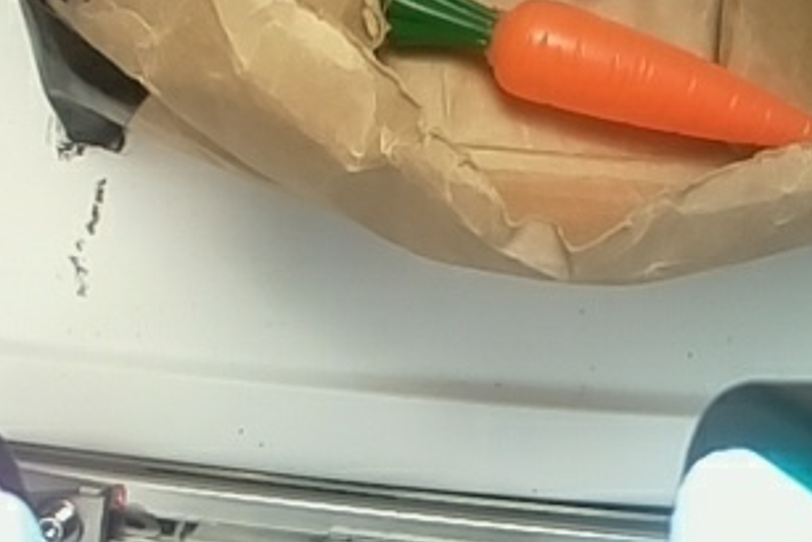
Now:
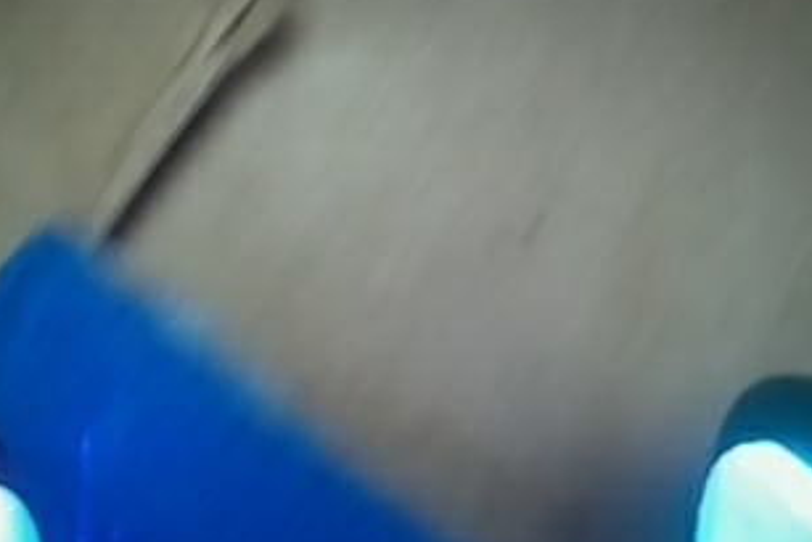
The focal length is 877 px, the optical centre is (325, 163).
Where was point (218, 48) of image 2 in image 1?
out of view
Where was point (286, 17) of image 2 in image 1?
out of view
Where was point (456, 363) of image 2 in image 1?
out of view
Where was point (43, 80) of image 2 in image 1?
out of view
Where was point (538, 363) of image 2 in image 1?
out of view
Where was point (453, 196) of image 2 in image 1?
out of view
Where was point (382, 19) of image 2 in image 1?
out of view
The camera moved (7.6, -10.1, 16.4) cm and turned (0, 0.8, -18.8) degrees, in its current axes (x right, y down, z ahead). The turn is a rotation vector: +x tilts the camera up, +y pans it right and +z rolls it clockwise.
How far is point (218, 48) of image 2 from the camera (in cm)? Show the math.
In image 1: out of view, so can't triangulate
Depth by eye ≈ 10.1 cm
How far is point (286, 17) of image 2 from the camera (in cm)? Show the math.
In image 1: out of view, so can't triangulate
Depth by eye ≈ 10.7 cm
